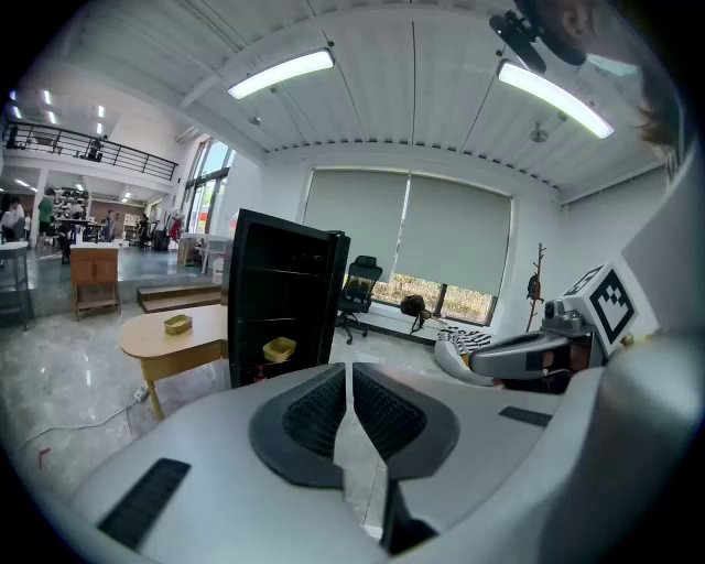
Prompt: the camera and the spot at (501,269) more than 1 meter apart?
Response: yes

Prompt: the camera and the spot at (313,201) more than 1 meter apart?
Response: yes

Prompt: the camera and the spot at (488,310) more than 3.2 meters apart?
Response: no

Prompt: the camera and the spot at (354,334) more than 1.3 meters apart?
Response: yes

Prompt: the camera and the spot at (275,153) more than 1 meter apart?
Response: yes

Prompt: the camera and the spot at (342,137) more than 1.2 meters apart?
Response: yes

